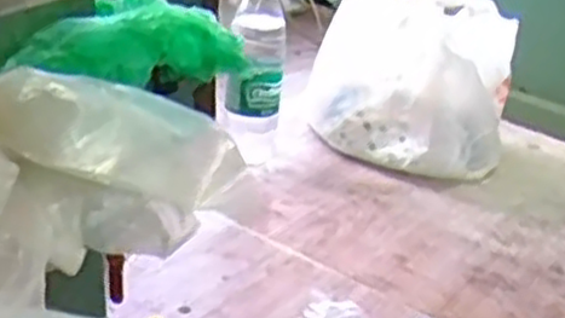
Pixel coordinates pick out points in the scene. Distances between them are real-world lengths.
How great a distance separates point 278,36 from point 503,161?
321 millimetres

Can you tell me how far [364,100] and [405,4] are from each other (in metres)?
0.142

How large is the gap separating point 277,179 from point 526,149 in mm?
336

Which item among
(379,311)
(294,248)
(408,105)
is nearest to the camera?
(379,311)

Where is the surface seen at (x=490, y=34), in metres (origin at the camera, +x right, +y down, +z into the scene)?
(0.238, -0.143, 1.003)

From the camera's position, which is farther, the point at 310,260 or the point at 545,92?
the point at 545,92

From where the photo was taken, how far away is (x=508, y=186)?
40.80 inches

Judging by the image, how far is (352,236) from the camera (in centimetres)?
92.0

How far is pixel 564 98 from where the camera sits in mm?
1181

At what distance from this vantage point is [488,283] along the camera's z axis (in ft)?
2.815

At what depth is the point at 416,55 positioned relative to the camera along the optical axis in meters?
1.018

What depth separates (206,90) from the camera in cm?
38.5

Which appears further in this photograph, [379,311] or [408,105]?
[408,105]

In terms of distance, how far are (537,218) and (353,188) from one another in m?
0.211

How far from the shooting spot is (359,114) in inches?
43.00

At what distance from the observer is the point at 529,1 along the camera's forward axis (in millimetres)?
1175

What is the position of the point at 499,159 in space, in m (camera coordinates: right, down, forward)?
(0.266, 0.000, 1.072)

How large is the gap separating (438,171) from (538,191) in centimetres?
12.4

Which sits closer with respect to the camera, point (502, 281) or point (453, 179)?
point (502, 281)

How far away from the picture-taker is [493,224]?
0.963 metres

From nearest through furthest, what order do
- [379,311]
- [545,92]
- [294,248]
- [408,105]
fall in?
1. [379,311]
2. [294,248]
3. [408,105]
4. [545,92]

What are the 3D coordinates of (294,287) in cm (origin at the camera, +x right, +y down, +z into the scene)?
(1.2, 12.1, 83.4)

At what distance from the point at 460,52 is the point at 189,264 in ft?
1.349
